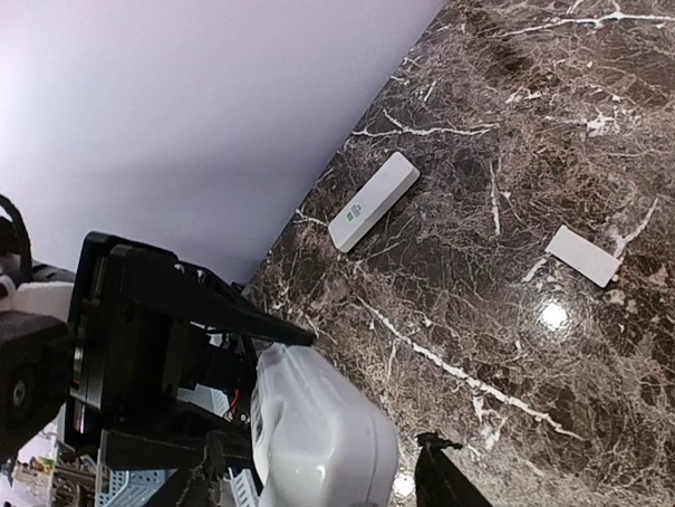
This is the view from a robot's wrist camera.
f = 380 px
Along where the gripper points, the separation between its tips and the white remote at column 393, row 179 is 0.377 meters.
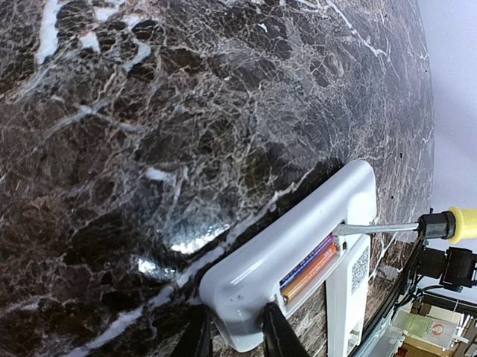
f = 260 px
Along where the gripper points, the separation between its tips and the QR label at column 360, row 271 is 0.053 meters.
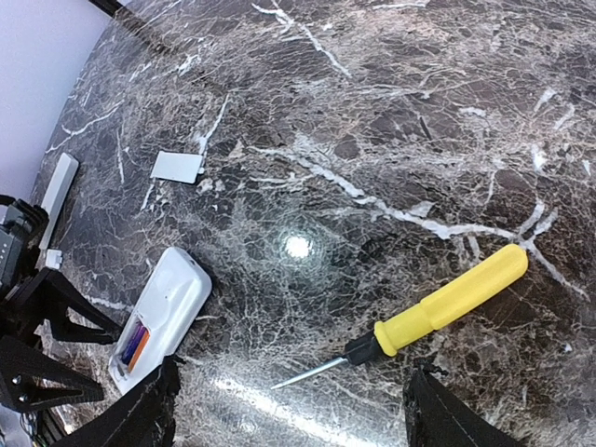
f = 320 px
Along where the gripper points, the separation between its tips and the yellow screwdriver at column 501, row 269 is 0.039 meters.
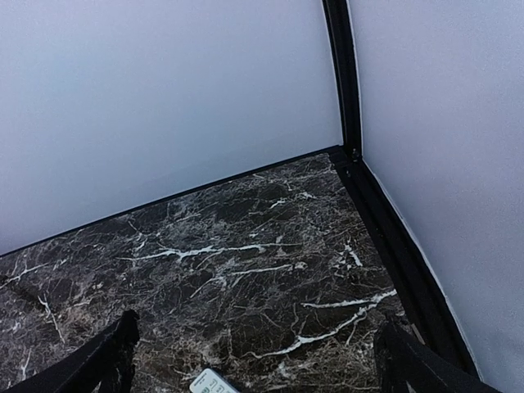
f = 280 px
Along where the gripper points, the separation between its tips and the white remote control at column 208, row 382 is 0.085 meters.
